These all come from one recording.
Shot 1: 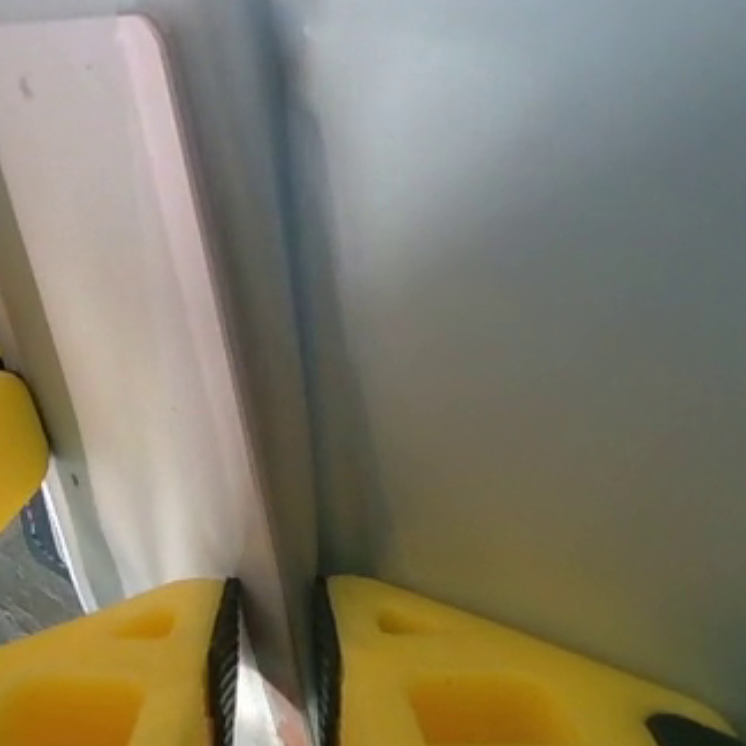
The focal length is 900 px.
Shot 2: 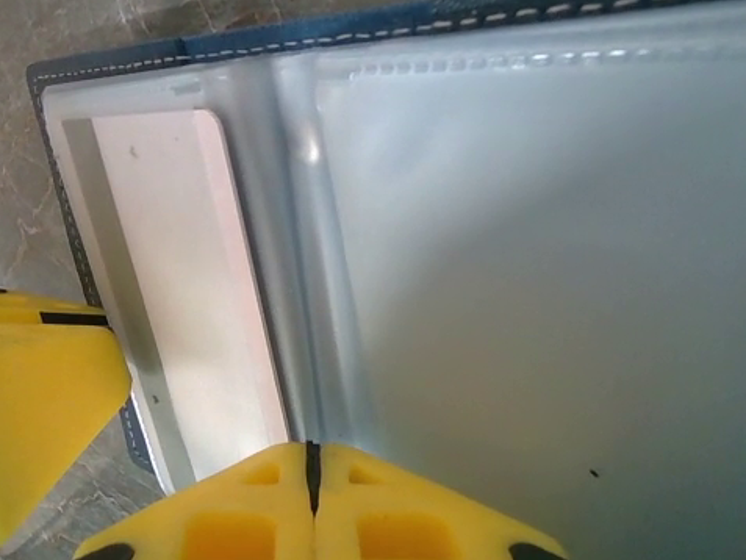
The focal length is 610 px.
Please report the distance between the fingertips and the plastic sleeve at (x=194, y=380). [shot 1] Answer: 3 centimetres
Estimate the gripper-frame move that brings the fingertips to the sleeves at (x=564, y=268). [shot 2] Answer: right by 3 centimetres, up by 4 centimetres, back by 1 centimetre
